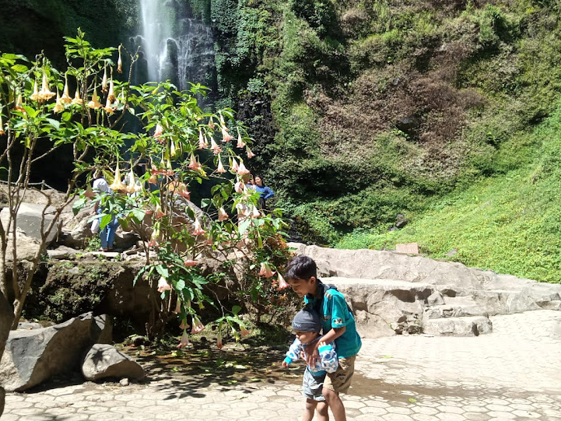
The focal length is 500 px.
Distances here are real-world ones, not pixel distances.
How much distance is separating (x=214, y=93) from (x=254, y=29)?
3068 mm

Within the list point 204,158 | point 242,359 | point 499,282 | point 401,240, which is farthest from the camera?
point 204,158

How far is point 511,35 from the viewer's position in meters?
19.0

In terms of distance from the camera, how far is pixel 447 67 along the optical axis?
1916 centimetres

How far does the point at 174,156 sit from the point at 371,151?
15105mm

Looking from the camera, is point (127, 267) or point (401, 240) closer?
point (127, 267)

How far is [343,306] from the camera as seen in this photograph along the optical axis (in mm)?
2888

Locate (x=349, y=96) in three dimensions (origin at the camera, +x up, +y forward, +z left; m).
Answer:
(4.44, 19.66, -2.71)

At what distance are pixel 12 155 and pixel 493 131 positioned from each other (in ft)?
53.5

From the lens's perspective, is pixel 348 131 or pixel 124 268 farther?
pixel 348 131

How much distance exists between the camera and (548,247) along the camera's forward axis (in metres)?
11.6

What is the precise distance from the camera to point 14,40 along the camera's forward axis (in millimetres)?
15755

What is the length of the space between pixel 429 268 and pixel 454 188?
8.86m

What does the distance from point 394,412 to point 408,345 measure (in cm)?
288

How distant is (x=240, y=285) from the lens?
20.6 ft

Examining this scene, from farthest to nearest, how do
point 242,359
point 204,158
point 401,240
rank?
point 204,158 → point 401,240 → point 242,359

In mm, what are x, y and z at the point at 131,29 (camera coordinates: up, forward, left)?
(7366, 20565, 6095)

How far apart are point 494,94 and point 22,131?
1793 centimetres

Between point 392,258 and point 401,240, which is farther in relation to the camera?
point 401,240

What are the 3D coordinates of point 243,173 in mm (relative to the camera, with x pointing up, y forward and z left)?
(344, 4642, 337)

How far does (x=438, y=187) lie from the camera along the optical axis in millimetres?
17978

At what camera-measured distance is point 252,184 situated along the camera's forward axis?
738cm

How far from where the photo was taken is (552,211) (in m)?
12.6
